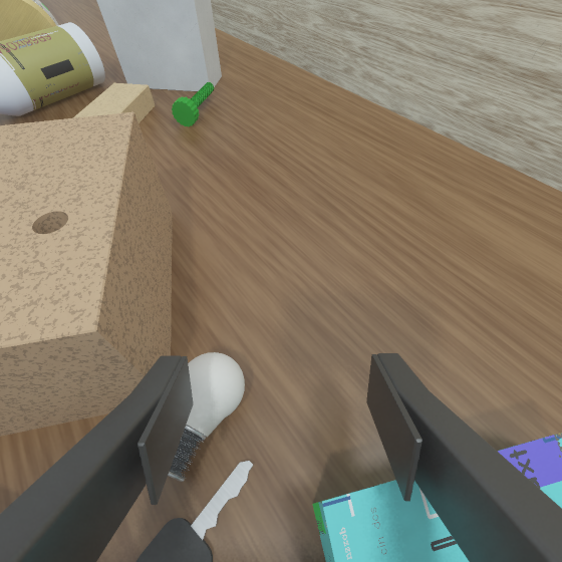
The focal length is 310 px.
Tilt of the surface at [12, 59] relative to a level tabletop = 46 degrees
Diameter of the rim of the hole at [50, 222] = 13 mm
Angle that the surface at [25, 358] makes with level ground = 90 degrees
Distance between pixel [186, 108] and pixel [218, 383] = 270 mm
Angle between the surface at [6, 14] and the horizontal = 90 degrees
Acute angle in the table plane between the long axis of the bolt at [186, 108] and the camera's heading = 16 degrees
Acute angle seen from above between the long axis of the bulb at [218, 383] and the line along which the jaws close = 67 degrees
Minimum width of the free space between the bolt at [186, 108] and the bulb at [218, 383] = 247 mm
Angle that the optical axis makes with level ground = 53 degrees
